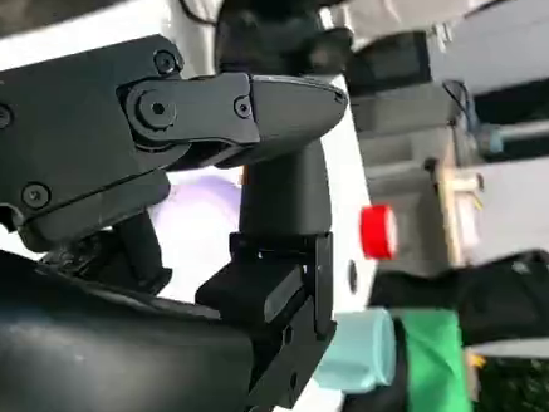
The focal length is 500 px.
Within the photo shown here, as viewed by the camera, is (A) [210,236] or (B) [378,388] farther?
(B) [378,388]

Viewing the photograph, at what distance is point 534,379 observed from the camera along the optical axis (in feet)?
13.378

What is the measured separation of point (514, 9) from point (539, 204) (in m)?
1.056

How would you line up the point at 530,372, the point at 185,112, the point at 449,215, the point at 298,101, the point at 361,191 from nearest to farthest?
the point at 185,112 → the point at 298,101 → the point at 361,191 → the point at 449,215 → the point at 530,372

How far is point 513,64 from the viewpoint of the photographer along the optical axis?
2.461 meters

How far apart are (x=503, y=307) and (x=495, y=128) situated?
3.260ft

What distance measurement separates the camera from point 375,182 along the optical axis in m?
1.898

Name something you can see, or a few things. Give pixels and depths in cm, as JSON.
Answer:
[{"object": "red button", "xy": [377, 231], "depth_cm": 80.6}]

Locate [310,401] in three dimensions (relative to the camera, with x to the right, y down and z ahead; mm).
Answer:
(41, 224, 554)

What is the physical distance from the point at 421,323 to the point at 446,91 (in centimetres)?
113.6

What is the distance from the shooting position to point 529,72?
2445mm

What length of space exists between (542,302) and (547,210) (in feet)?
2.199

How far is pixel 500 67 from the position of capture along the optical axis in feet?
8.151

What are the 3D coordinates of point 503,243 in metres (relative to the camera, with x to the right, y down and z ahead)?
(0.920, 0.151, 2.001)

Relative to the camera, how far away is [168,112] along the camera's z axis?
8.1 cm

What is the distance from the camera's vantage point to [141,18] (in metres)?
0.339

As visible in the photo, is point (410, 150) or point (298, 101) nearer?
point (298, 101)

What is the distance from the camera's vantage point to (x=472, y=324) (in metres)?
1.406
